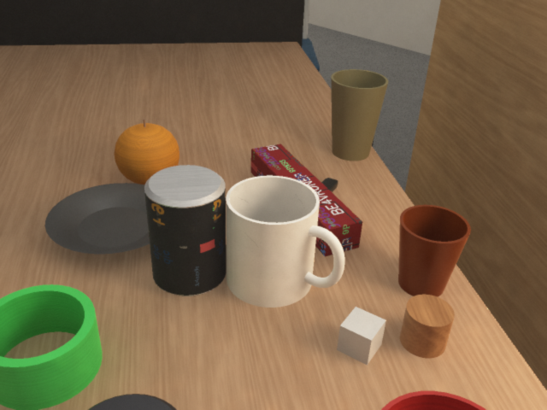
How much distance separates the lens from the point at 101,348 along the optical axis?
486mm

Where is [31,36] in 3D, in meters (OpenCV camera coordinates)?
(-0.512, -0.357, 1.197)

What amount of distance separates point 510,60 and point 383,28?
3.11 meters

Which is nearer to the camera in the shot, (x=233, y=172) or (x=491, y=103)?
(x=233, y=172)

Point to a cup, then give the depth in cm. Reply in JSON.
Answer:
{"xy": [426, 255], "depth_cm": 52.8}

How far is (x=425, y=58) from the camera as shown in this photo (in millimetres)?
3775

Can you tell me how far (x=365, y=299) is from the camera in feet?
1.83

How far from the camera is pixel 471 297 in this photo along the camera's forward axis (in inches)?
22.34

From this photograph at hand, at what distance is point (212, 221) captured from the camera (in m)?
0.52

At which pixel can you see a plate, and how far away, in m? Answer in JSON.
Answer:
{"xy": [101, 219], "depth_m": 0.653}

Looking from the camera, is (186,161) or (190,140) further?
(190,140)

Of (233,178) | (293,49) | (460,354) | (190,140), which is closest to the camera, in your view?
(460,354)

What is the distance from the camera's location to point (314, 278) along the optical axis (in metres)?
0.54

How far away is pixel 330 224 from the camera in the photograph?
60.5cm

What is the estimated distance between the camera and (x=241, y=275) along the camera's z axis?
0.54 meters

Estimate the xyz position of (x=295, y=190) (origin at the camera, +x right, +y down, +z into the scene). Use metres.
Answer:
(0.022, -0.015, 0.564)

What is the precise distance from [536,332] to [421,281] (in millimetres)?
622

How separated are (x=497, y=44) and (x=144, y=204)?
2.622ft

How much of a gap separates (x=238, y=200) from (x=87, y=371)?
20.8cm
